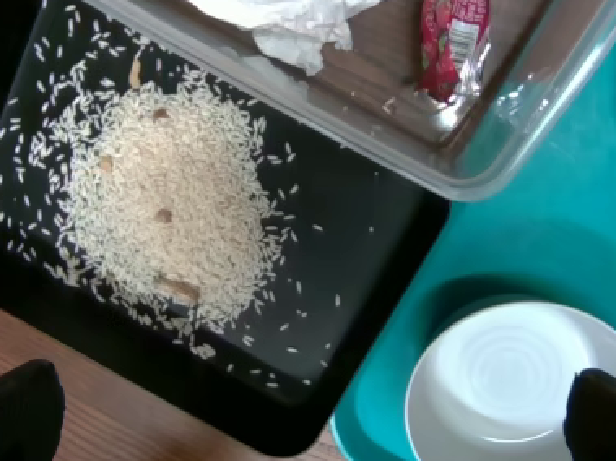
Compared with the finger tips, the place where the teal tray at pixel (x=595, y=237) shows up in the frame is higher.
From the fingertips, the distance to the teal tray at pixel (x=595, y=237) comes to 247 millimeters.
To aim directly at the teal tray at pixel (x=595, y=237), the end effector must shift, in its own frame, down.
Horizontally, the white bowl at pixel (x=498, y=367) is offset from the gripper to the right.
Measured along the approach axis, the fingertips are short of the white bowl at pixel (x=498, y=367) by 160 millimeters.
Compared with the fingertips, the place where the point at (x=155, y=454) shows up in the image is lower.
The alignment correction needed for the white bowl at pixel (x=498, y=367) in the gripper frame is 103 millimeters to the right and 149 millimeters down.
